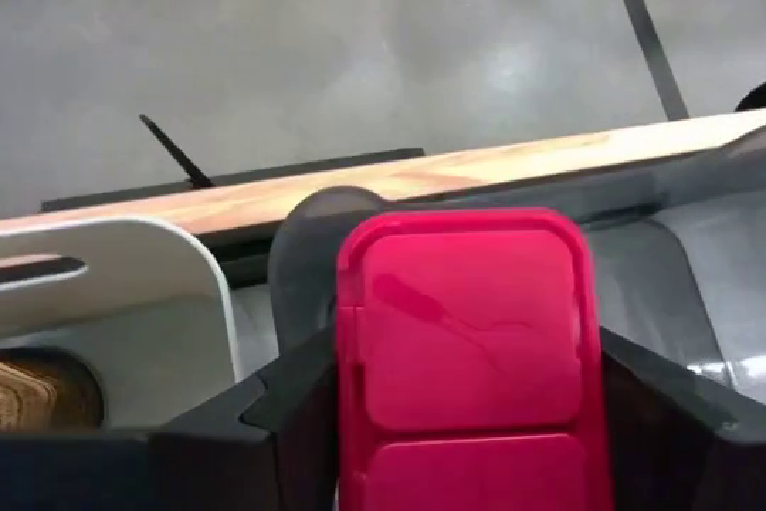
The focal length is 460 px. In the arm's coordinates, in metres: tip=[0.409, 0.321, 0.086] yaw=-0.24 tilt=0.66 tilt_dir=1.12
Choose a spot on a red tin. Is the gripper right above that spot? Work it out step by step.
Red tin: pixel (463, 341)
Where the gripper would land: (465, 339)
Error right in the image ≈ -0.008 m
Error up in the image ≈ -0.004 m
Image right, in the arm's axes = (cos(yaw), sin(yaw)) = (cos(-0.24), sin(-0.24)) = (0.971, -0.238)
Image up, in the arm's axes = (-sin(yaw), cos(yaw)) = (0.238, 0.971)
Move = error right * image right + error up * image up = -0.008 * (0.971, -0.238) + (-0.004) * (0.238, 0.971) = (-0.009, -0.002) m
New position = tip + move = (0.409, 0.321) + (-0.009, -0.002) = (0.400, 0.319) m
Length of the move = sqrt((-0.009)^2 + (-0.002)^2) = 0.009 m
Lined up (within 0.02 m)? 0.009 < 0.02, so yes
